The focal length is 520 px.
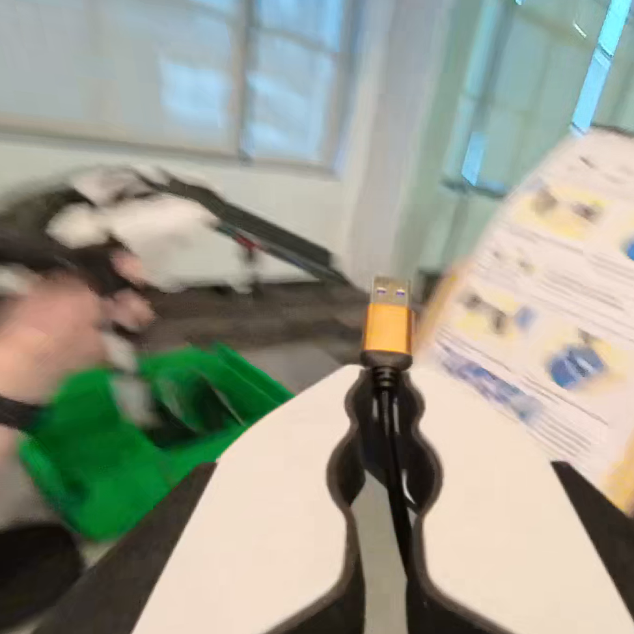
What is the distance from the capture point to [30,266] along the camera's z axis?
14.24 inches

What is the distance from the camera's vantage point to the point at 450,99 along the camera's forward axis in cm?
370.8

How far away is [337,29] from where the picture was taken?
356.5 cm

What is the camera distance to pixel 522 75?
464.4 cm

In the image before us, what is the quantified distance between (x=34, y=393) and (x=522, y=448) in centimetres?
40.3

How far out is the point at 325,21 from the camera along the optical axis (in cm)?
349.8

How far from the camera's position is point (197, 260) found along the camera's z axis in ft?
11.281

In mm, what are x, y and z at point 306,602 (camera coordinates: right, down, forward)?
(-1, 38, 66)

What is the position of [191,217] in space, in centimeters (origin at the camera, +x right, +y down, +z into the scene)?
(-7.5, -5.8, 36.4)

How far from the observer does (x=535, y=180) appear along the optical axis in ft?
2.204

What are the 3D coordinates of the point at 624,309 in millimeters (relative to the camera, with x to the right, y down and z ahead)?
(328, -6, 523)

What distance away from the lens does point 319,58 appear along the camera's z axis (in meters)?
3.566

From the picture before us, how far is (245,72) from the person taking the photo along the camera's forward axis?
10.947 ft
